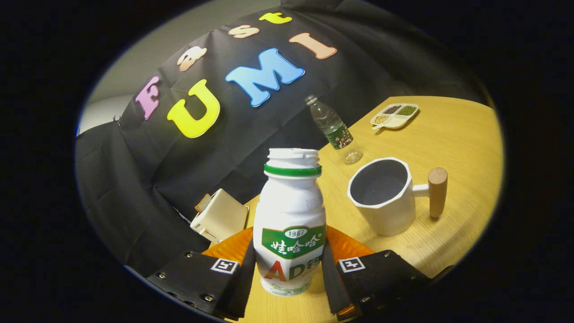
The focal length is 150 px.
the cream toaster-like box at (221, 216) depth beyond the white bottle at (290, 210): 30.7 centimeters.
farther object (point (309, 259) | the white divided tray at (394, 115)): The white divided tray at (394, 115).
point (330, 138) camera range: 35.5 centimeters.
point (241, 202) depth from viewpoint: 75.8 centimeters.
